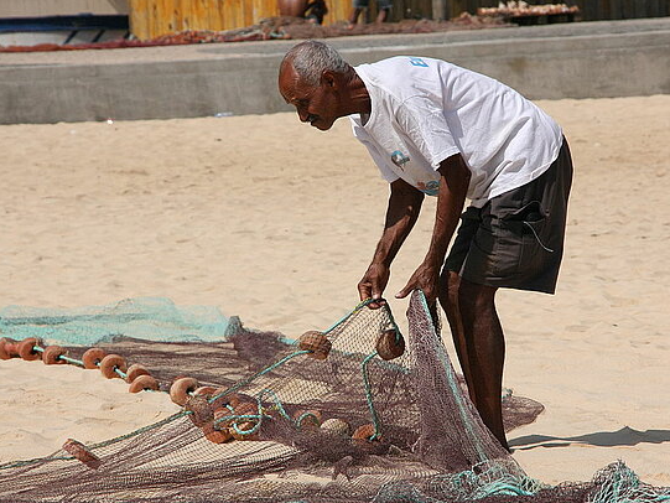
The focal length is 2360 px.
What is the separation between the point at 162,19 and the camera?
39.9 meters

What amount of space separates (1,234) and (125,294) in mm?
4094

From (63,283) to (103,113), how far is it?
12.6 meters

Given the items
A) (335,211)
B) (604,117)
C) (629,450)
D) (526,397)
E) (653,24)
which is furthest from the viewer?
(653,24)

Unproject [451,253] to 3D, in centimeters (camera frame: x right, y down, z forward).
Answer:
(40, 1, 803)

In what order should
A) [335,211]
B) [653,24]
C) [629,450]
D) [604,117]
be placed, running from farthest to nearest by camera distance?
1. [653,24]
2. [604,117]
3. [335,211]
4. [629,450]

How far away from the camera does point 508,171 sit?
7673 mm

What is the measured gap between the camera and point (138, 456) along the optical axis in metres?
7.49

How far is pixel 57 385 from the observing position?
1061 cm

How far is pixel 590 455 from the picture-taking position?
8244 millimetres

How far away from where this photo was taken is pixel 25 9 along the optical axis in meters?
40.4

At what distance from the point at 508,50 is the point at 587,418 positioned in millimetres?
17915

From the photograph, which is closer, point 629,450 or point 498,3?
point 629,450

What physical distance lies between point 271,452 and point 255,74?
19.7 metres

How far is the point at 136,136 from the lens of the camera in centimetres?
2626

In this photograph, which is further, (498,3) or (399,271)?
(498,3)

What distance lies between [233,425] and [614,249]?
27.2 ft

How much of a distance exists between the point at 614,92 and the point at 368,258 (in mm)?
11714

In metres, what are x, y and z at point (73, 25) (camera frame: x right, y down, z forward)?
(-4.52, -3.91, 40.96)

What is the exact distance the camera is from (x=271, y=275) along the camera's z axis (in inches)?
606

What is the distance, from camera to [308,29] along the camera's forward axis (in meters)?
35.4

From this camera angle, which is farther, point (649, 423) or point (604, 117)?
point (604, 117)

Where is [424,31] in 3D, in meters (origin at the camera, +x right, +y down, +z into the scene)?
(1.26, -3.11, 33.43)
